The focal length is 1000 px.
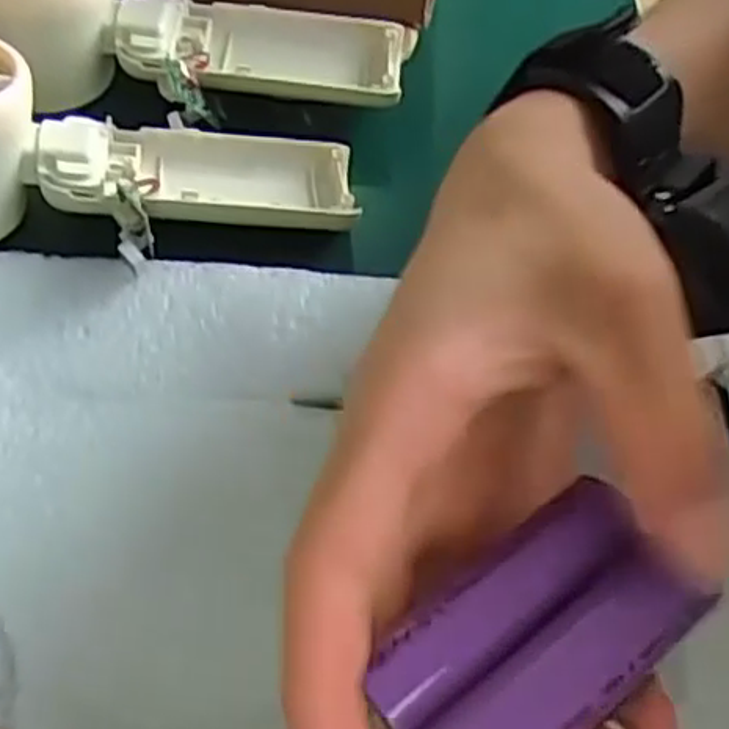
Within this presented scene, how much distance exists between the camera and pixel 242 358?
30.0 cm

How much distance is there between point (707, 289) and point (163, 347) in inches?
6.07

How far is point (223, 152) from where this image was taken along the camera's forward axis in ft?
1.157

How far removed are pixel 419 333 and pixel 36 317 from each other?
0.160 meters

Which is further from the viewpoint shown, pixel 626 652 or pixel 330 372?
pixel 330 372

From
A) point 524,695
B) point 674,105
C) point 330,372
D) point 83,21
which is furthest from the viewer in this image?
point 83,21

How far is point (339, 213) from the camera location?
1.092ft

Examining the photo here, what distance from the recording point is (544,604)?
187mm

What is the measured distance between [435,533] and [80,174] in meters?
0.180

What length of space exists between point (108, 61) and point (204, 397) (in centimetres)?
15.6

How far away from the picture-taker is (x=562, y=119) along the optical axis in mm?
246

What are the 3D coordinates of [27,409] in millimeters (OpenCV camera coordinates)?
(-98, 13, 285)

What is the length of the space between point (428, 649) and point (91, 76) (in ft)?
0.909

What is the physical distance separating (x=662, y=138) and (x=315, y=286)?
0.113 meters

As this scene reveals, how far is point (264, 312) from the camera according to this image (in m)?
0.309

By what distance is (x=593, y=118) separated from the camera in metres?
0.249

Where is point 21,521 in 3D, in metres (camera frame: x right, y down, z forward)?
(-0.093, 0.042, 0.265)

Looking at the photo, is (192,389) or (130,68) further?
(130,68)

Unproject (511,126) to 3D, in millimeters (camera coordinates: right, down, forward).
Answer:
(35, -57, 240)

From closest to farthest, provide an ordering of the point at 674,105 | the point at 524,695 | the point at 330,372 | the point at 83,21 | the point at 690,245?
the point at 524,695 < the point at 690,245 < the point at 674,105 < the point at 330,372 < the point at 83,21

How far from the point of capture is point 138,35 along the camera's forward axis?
0.358 metres

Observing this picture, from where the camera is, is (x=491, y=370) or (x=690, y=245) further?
(x=690, y=245)

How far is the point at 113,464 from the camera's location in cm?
27.5
